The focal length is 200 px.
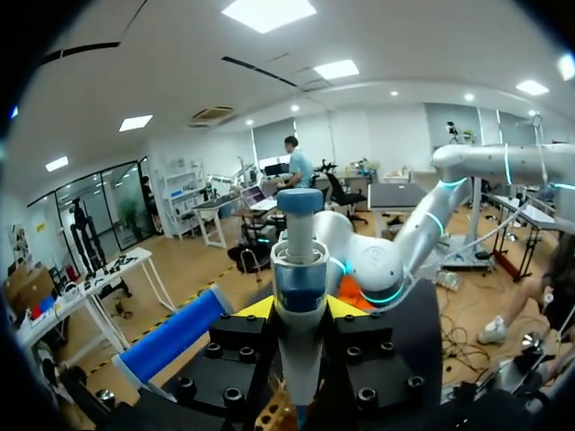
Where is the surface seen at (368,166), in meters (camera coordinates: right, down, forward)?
(1.628, -1.010, 3.661)

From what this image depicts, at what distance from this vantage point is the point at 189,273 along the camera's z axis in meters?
2.566

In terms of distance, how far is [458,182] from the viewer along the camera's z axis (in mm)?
373

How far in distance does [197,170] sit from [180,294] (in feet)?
11.780

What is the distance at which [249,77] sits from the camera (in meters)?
2.386

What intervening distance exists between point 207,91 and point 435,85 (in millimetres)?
3971

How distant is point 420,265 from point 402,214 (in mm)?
2911

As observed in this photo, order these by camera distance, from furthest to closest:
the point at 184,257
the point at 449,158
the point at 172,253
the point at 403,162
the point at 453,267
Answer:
the point at 403,162
the point at 172,253
the point at 184,257
the point at 453,267
the point at 449,158

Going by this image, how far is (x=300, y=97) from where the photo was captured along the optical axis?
343.4cm

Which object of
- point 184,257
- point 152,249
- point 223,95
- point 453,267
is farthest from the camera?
point 152,249

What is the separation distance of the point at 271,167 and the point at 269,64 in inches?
166.52

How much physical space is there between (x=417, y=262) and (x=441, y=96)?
480.0 centimetres

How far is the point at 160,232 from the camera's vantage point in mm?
4856

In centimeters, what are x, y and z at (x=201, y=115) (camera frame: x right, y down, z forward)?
(-186.6, -214.2, 356.7)

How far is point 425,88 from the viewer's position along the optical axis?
254.8 centimetres

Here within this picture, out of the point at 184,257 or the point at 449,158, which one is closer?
the point at 449,158

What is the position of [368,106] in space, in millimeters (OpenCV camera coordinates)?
(2022, -2807, 4173)

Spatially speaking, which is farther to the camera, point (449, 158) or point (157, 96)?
point (157, 96)

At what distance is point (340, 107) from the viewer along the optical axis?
14.679 ft

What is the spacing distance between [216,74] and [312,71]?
1429 mm

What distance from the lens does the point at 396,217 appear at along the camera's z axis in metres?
2.595

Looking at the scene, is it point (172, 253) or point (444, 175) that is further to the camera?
point (172, 253)

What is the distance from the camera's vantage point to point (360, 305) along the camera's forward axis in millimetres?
594
